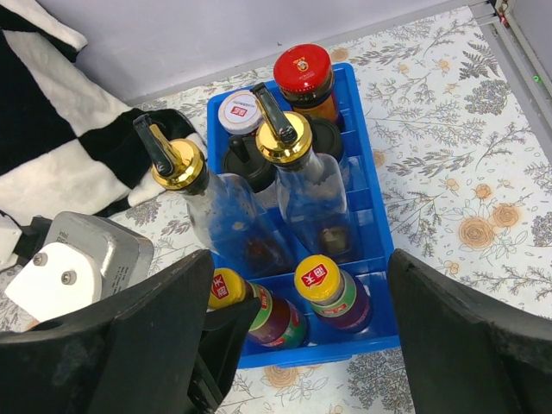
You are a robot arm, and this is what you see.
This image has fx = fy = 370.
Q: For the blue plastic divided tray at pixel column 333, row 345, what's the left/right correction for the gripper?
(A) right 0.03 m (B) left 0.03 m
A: A
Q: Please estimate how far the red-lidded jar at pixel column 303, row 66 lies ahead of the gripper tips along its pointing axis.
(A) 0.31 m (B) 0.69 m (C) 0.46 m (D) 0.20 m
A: A
